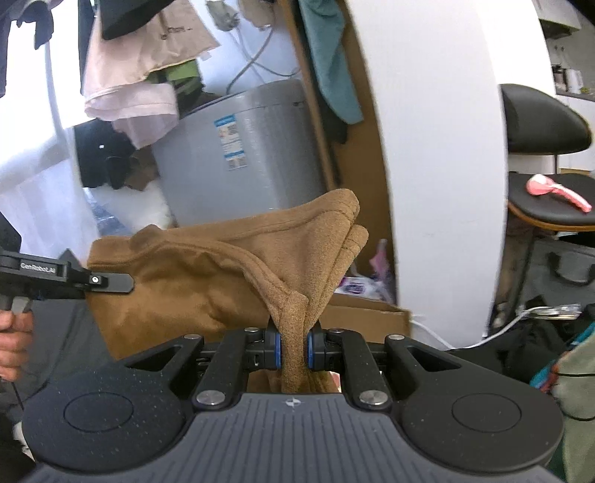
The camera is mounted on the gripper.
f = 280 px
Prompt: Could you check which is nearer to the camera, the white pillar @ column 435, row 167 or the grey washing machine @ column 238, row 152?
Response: The white pillar.

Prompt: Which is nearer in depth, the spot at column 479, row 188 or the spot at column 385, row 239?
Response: The spot at column 479, row 188.

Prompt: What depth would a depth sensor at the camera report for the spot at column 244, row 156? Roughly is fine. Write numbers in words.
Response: Sixty-nine centimetres.

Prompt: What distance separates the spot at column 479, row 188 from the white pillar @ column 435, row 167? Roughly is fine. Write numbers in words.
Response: Ten centimetres.

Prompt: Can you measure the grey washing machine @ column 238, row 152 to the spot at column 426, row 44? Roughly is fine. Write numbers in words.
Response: Fifty-three centimetres.

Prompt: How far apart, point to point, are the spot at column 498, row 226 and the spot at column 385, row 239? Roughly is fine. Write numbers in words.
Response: Forty-six centimetres.

